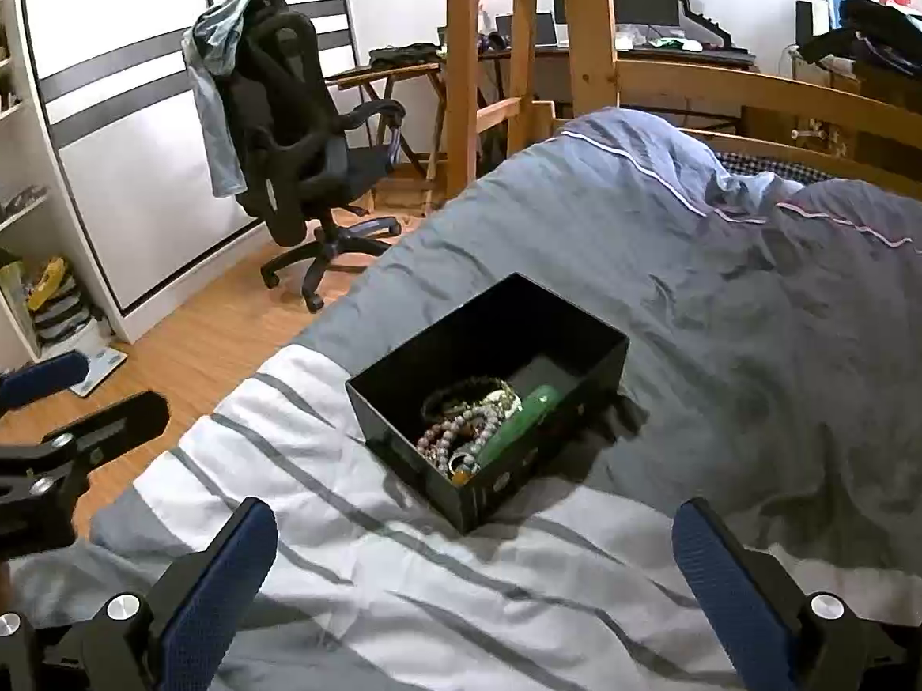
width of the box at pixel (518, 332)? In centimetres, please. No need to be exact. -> about 13 centimetres
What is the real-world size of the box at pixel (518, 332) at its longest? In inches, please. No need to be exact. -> about 7 inches
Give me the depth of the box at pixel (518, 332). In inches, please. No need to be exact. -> about 17 inches
